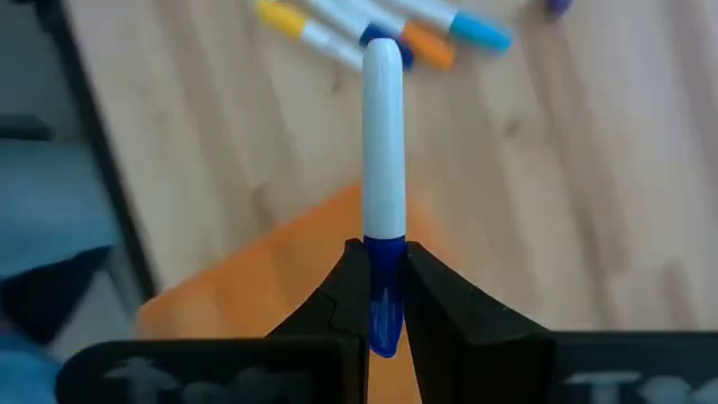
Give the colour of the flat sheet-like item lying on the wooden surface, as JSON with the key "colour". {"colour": "orange"}
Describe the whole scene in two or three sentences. A black gripper holds a white marker with a coloured cap upright in the middle of the view, above a light wooden surface. More markers with caps of various colours lie near the top, and a flat, brightly coloured item lies beneath the gripper. The background is blurry, with some bluish fabric-like material past the table's dark edge on the left.
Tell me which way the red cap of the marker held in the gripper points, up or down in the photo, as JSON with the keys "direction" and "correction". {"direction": "down", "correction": "The cap of the held marker is blue, not red."}
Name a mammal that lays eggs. The platypus.
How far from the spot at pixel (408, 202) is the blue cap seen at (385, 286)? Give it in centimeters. About 16.1 centimetres.
